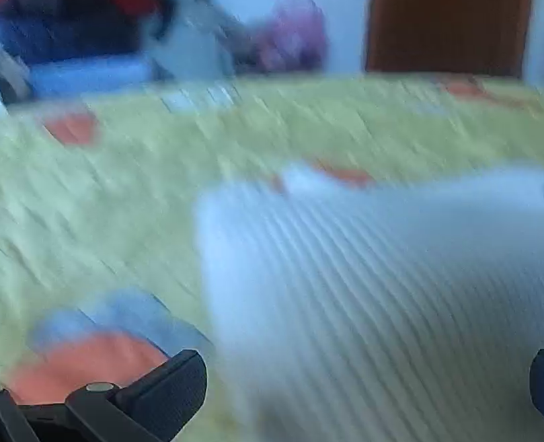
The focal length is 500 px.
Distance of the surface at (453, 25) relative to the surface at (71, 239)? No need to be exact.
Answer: Just about 231 centimeters.
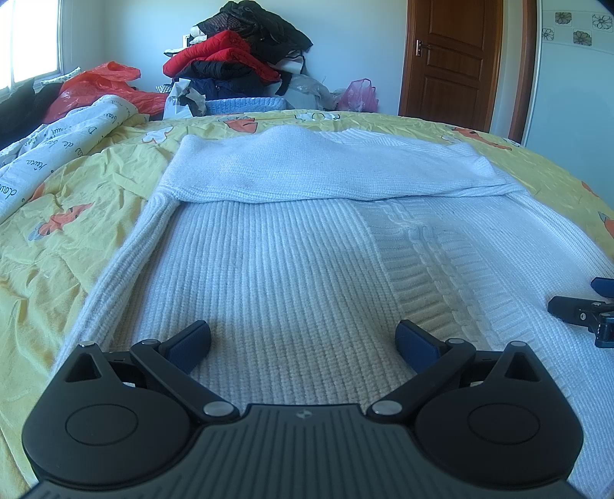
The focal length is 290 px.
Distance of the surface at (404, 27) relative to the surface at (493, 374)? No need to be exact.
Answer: Just about 244 centimeters.
